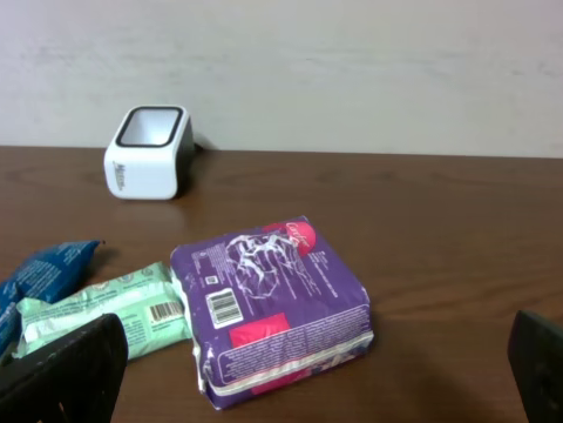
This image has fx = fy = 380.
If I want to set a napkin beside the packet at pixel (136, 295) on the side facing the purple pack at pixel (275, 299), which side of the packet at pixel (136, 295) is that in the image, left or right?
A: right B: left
A
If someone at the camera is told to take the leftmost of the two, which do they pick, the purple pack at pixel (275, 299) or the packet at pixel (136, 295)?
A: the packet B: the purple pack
A
